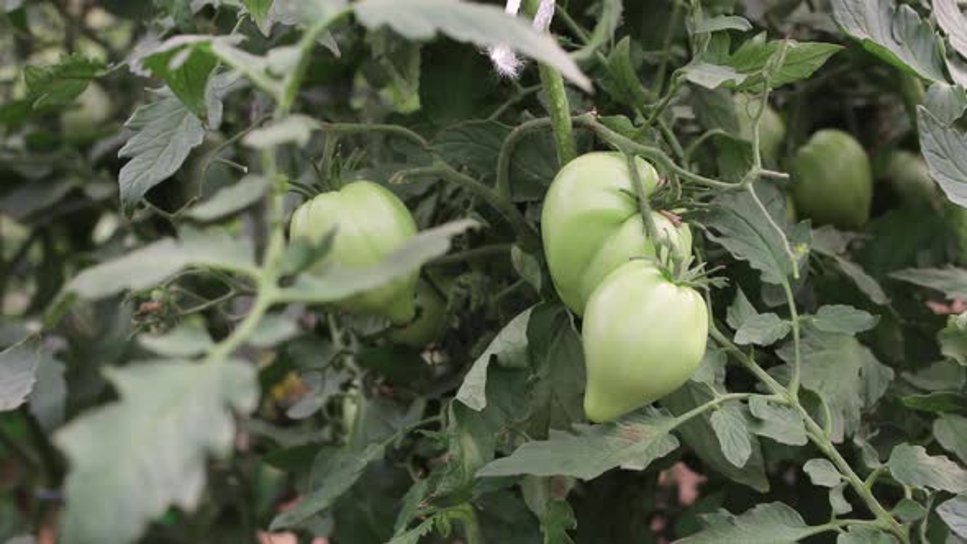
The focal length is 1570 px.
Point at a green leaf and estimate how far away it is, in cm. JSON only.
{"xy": [594, 448], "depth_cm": 82.8}
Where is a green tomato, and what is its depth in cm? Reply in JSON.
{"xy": [640, 340], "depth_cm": 78.4}
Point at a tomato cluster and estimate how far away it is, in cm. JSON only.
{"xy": [620, 284], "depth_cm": 78.8}
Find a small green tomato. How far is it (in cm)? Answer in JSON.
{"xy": [363, 241], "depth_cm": 84.0}
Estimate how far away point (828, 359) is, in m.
0.955
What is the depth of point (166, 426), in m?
0.597
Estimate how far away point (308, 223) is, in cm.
85.8
